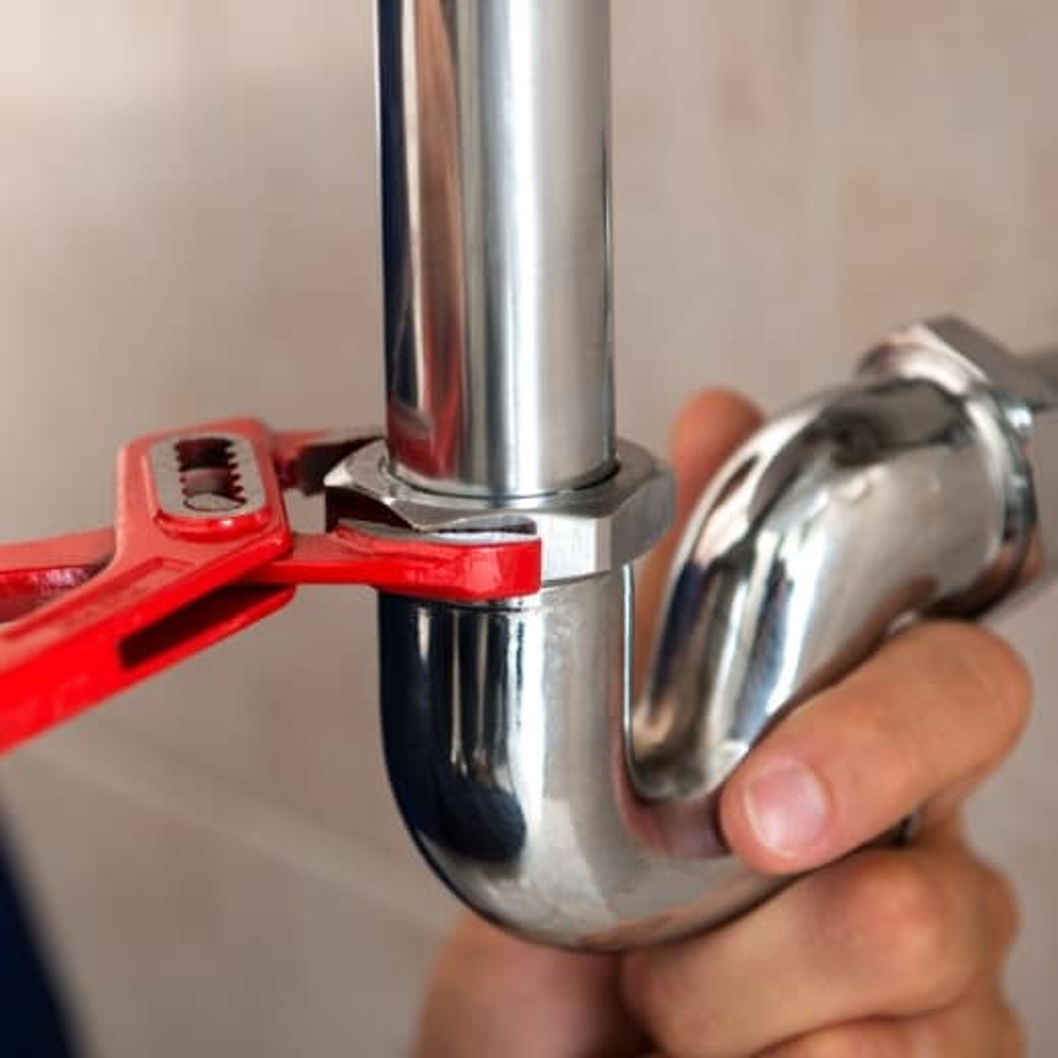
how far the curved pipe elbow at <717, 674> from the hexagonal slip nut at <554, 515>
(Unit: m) I get 0.066 m.
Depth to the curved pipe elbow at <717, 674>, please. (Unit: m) Somewhere near 0.406 m.
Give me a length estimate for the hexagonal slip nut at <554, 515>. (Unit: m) I'd put the hexagonal slip nut at <554, 515> at 0.047 m.
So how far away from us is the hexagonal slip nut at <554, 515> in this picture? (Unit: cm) Estimated at 35.0 cm.
